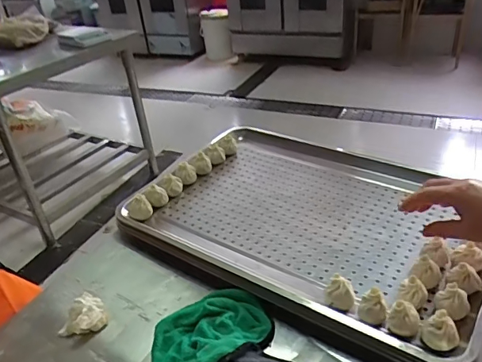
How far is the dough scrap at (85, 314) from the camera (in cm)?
60.3
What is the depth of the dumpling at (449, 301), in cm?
54.1
